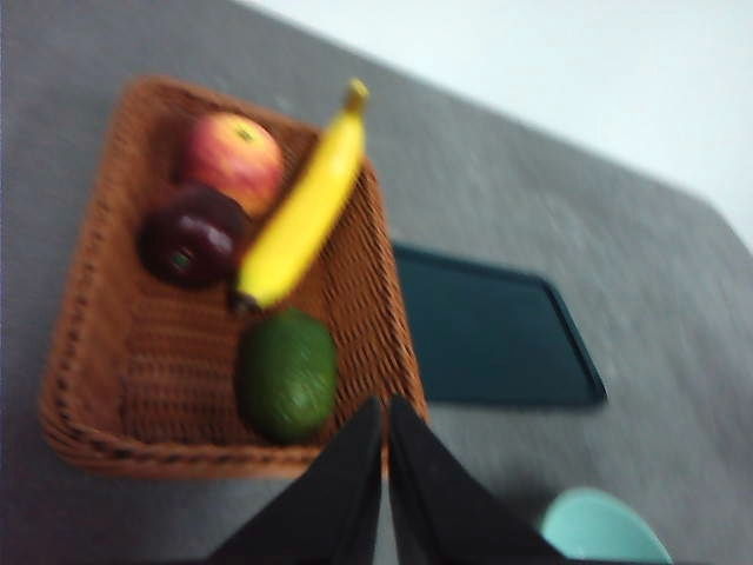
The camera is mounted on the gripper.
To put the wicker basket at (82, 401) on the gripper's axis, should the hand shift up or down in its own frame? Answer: down
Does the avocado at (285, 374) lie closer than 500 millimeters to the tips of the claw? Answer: yep
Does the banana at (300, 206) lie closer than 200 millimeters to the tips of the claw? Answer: nope
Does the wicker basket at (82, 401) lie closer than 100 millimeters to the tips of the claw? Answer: nope
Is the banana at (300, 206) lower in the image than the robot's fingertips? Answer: nope
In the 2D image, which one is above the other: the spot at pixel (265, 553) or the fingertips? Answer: the fingertips
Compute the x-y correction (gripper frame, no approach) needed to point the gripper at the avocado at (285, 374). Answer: 56 millimeters left; 80 millimeters down
